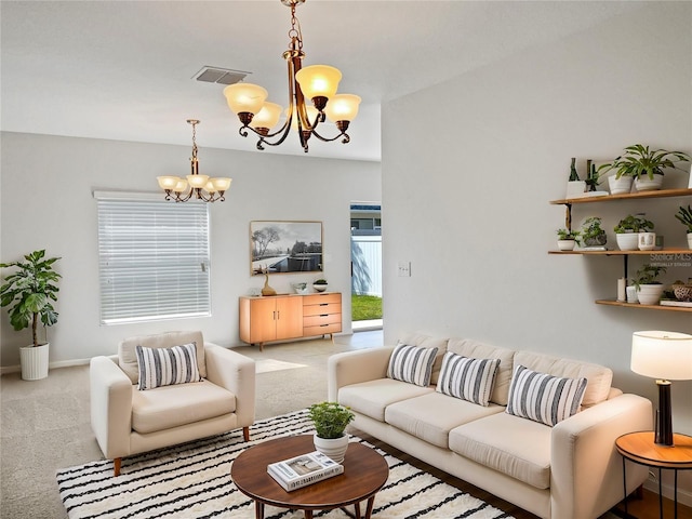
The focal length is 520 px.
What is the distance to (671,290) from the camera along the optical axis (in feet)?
8.80

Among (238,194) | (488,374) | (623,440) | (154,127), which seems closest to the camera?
(623,440)

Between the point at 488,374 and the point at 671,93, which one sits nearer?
the point at 671,93

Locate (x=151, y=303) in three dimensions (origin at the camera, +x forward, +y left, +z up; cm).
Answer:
(666, 248, -56)

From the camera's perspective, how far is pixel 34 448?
371 centimetres

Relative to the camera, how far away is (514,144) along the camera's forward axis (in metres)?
3.59

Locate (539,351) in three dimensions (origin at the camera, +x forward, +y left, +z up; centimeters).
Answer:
(346, -128, -61)

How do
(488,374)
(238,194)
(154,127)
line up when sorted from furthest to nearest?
(238,194) → (154,127) → (488,374)

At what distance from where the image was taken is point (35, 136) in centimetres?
585

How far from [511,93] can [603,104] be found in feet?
2.27

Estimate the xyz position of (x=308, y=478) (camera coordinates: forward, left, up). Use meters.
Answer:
(2.40, 0.17, -1.01)

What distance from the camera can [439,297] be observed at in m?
4.21

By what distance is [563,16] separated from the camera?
297 cm

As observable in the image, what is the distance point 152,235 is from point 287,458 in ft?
15.4

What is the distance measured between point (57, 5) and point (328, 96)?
1560 millimetres

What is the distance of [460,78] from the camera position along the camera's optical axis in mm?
3967

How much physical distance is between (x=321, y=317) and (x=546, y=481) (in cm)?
534

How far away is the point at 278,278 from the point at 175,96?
3.57m

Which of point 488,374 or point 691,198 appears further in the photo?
point 488,374

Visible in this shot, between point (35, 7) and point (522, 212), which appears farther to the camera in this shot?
point (522, 212)

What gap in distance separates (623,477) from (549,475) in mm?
508

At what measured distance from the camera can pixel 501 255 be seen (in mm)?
3709

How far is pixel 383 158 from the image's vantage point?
184 inches
